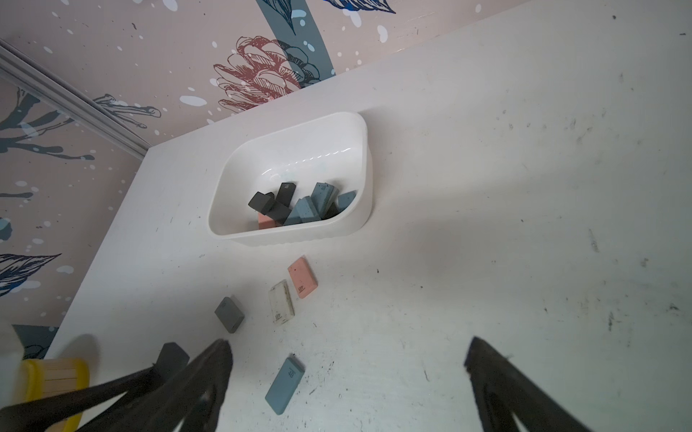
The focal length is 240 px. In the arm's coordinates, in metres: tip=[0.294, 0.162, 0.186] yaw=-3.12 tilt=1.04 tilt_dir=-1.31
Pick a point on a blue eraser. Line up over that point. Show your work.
Blue eraser: pixel (284, 384)
Where the gripper would land: (415, 360)
Error right in the picture ≈ -0.143 m
Error up in the picture ≈ -0.022 m
Picture right, in the arm's axes = (cos(yaw), sin(yaw)) = (cos(-3.12), sin(-3.12)) = (-1.000, -0.022)
Picture up, in the arm's axes = (-sin(yaw), cos(yaw)) = (0.022, -1.000)
Move = error right × picture right + error up × picture up = -0.143 × (-1.000, -0.022) + (-0.022) × (0.022, -1.000) = (0.143, 0.025) m
Target = tip + move = (0.294, 0.162) + (0.143, 0.025) = (0.437, 0.187) m
Length of the move = √(0.143² + 0.025²) = 0.145 m
Already lined up (within 0.02 m)? 0.145 ≥ 0.02, so no
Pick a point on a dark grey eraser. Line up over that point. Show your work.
Dark grey eraser: pixel (229, 314)
Where the gripper would land: (415, 360)
Error right in the picture ≈ -0.244 m
Error up in the picture ≈ 0.052 m
Picture right, in the arm's axes = (cos(yaw), sin(yaw)) = (cos(-3.12), sin(-3.12)) = (-1.000, -0.022)
Picture up, in the arm's axes = (-sin(yaw), cos(yaw)) = (0.022, -1.000)
Move = error right × picture right + error up × picture up = -0.244 × (-1.000, -0.022) + 0.052 × (0.022, -1.000) = (0.245, -0.047) m
Target = tip + move = (0.294, 0.162) + (0.245, -0.047) = (0.539, 0.115) m
Length of the move = √(0.245² + (-0.047)²) = 0.249 m
Already lined up (within 0.02 m)? 0.249 ≥ 0.02, so no
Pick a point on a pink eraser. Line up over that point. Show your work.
Pink eraser: pixel (299, 270)
Where the gripper would land: (415, 360)
Error right in the picture ≈ -0.136 m
Error up in the picture ≈ 0.096 m
Picture right, in the arm's axes = (cos(yaw), sin(yaw)) = (cos(-3.12), sin(-3.12)) = (-1.000, -0.022)
Picture up, in the arm's axes = (-sin(yaw), cos(yaw)) = (0.022, -1.000)
Move = error right × picture right + error up × picture up = -0.136 × (-1.000, -0.022) + 0.096 × (0.022, -1.000) = (0.138, -0.093) m
Target = tip + move = (0.294, 0.162) + (0.138, -0.093) = (0.432, 0.069) m
Length of the move = √(0.138² + (-0.093)²) = 0.166 m
Already lined up (within 0.02 m)? 0.166 ≥ 0.02, so no
